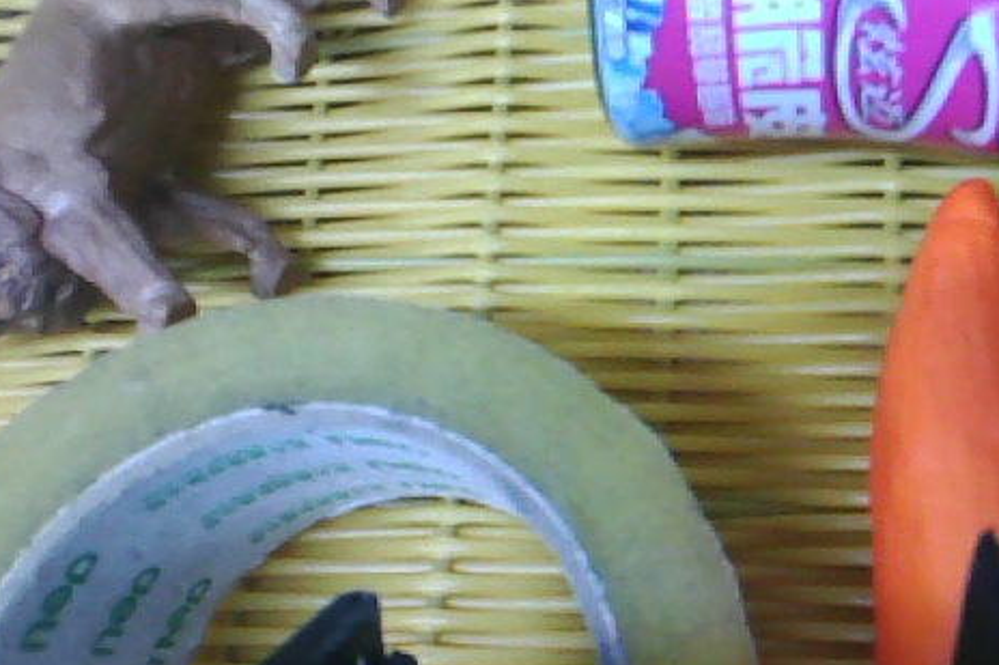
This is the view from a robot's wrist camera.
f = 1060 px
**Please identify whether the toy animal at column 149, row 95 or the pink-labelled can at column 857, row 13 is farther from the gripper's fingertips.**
the toy animal

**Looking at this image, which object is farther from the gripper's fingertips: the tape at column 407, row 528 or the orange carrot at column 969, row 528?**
the tape

